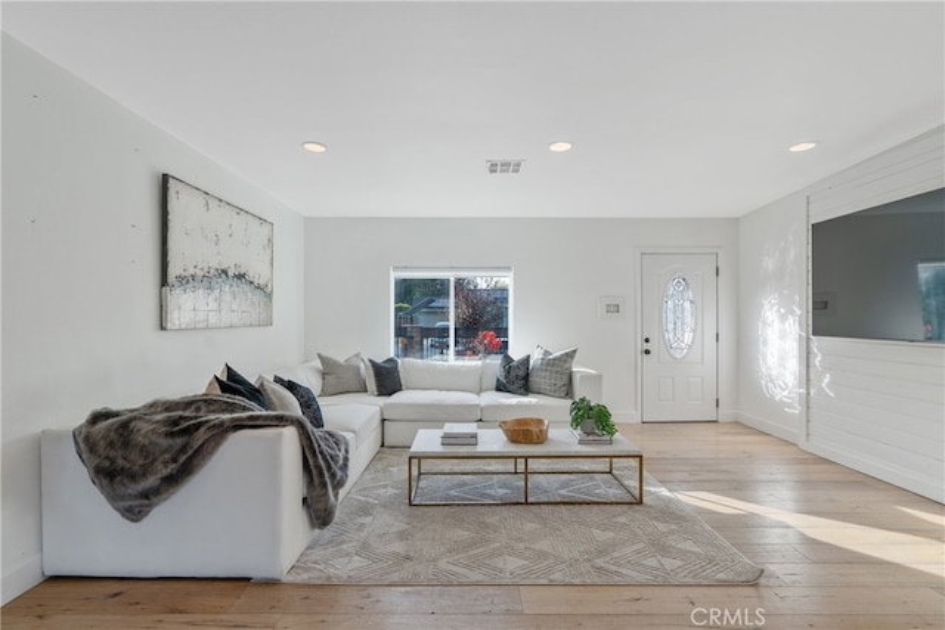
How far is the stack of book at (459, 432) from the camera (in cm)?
312.3
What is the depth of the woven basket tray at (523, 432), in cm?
314.3
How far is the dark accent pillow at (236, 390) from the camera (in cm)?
277.1
